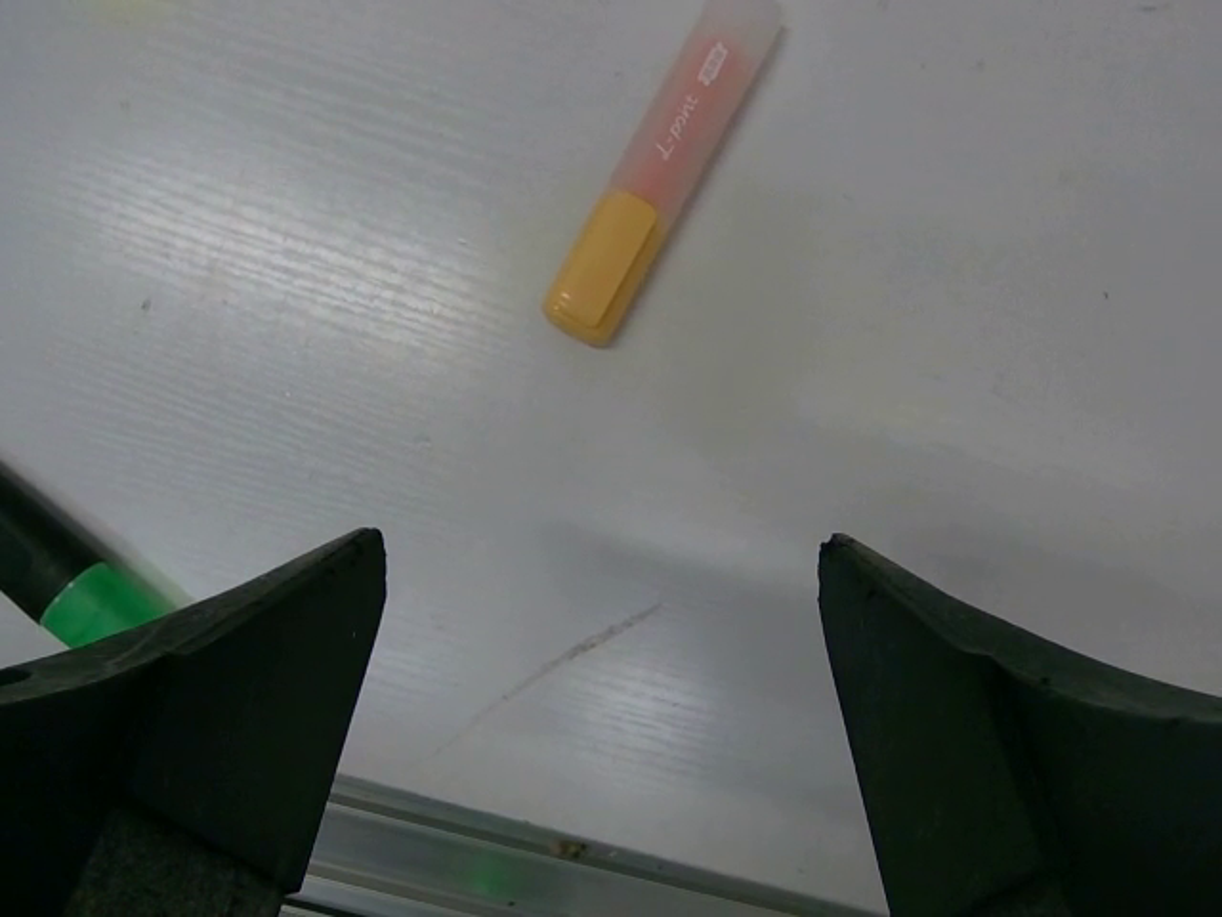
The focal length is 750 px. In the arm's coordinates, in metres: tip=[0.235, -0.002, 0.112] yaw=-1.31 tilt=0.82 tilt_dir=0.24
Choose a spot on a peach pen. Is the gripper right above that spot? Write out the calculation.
Peach pen: pixel (680, 132)
Spot straight below the gripper: (606, 494)
Error right in the image ~ 0.024 m
Error up in the image ~ 0.112 m
Image right, in the arm's axes = (cos(yaw), sin(yaw)) = (cos(-1.31), sin(-1.31)) = (0.258, -0.966)
Image up, in the arm's axes = (-sin(yaw), cos(yaw)) = (0.966, 0.258)
Move = error right * image right + error up * image up = 0.024 * (0.258, -0.966) + 0.112 * (0.966, 0.258) = (0.114, 0.006) m
Target = tip + move = (0.235, -0.002) + (0.114, 0.006) = (0.349, 0.004) m
Length of the move = sqrt(0.114**2 + 0.006**2) = 0.114 m
Lined up (within 0.02 m)? 0.114 >= 0.02, so no
